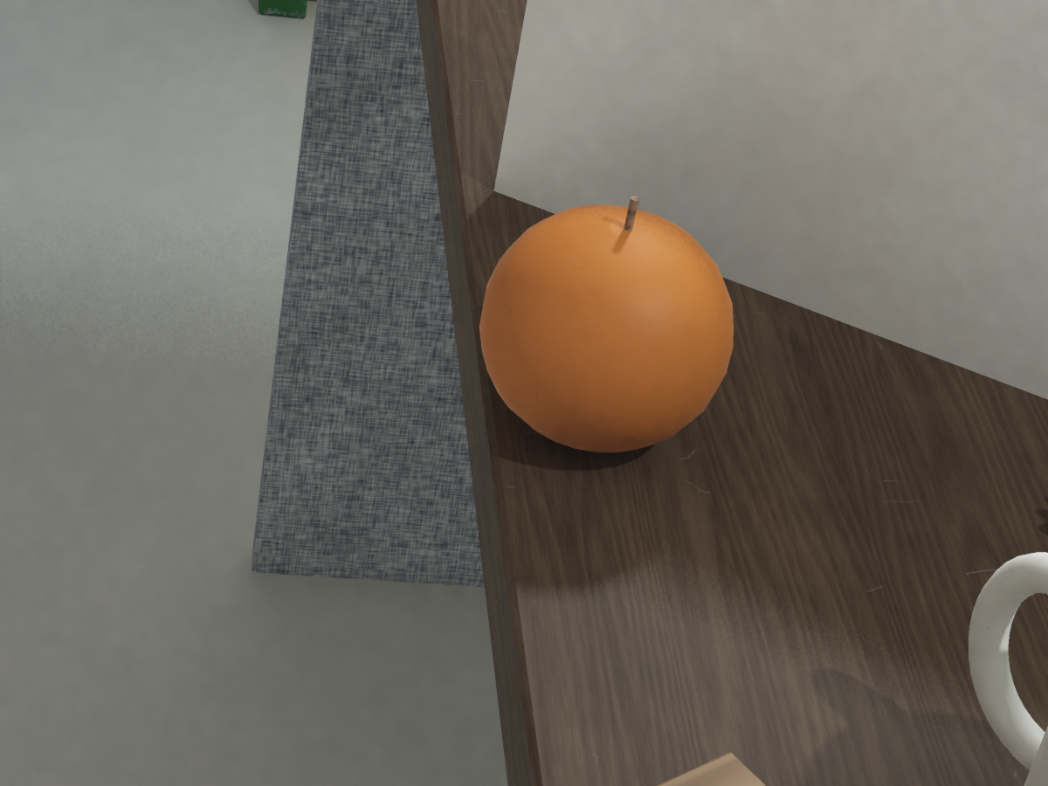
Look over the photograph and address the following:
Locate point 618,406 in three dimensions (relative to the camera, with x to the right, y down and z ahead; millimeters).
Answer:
(27, 4, 645)

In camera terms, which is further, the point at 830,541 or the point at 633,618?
the point at 830,541

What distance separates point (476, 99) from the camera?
85.1 cm

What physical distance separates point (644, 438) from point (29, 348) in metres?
1.326

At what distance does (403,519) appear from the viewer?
1702 millimetres

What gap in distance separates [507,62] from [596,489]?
0.265 metres

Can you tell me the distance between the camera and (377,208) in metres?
1.544

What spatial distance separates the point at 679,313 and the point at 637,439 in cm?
4.0

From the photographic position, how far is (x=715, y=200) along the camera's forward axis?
0.762 meters

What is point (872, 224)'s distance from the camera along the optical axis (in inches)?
29.20

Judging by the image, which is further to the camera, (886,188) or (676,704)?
(886,188)

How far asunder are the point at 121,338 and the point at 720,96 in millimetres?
1264

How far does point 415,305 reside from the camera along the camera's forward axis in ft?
5.224

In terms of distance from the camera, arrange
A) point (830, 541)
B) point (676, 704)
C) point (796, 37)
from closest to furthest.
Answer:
point (676, 704) < point (830, 541) < point (796, 37)

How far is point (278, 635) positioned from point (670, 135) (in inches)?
38.29

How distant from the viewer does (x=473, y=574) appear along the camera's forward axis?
5.708 feet

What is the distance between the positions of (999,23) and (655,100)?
0.119m

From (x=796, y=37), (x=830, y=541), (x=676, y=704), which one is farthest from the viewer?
(x=796, y=37)

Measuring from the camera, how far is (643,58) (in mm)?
749

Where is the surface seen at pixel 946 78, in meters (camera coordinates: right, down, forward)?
(0.130, -0.097, 0.707)

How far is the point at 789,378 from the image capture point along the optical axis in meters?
0.731

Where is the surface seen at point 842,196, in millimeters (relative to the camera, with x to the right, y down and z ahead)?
(103, -63, 742)

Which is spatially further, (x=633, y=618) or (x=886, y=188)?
(x=886, y=188)
